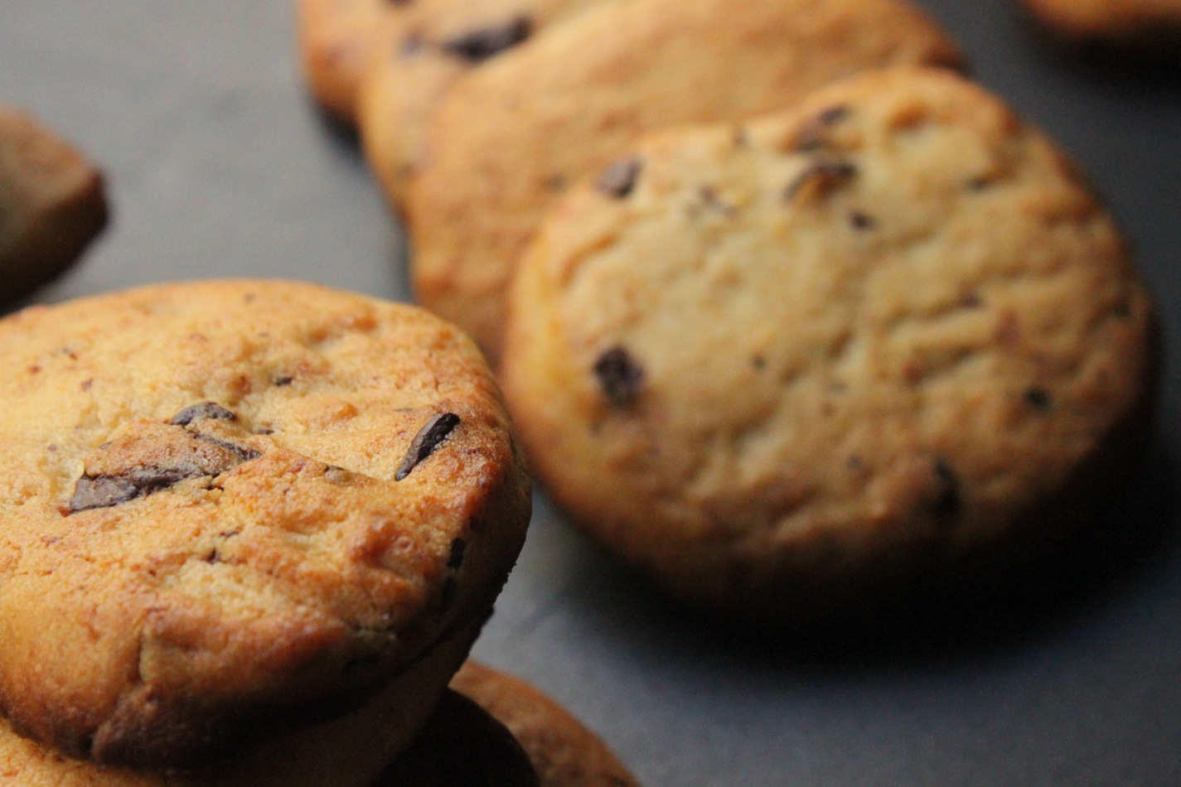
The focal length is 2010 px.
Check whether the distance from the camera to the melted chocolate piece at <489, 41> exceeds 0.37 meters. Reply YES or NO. NO.
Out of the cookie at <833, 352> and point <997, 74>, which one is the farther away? Point <997, 74>.
